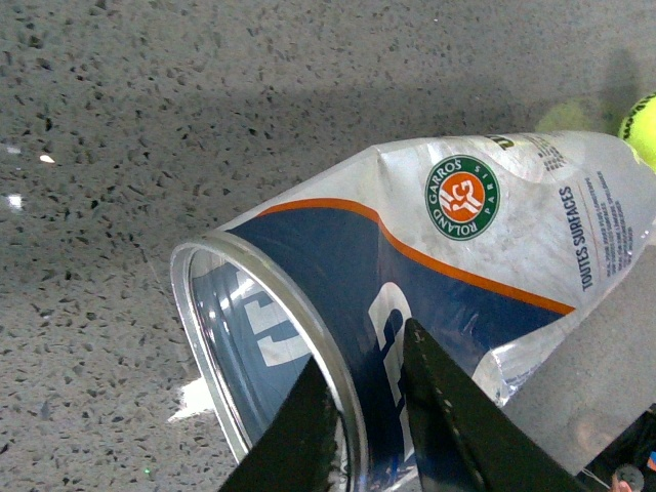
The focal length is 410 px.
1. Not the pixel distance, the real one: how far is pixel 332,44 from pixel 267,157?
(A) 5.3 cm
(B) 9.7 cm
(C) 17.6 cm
A
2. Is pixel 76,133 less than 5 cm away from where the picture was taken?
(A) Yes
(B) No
B
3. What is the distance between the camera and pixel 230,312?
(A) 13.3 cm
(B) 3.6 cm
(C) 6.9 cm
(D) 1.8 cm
A
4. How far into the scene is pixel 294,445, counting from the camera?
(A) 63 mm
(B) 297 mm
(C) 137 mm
A
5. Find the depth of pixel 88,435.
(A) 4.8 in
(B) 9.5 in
A
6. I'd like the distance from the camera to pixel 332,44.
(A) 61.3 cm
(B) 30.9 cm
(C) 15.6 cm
C
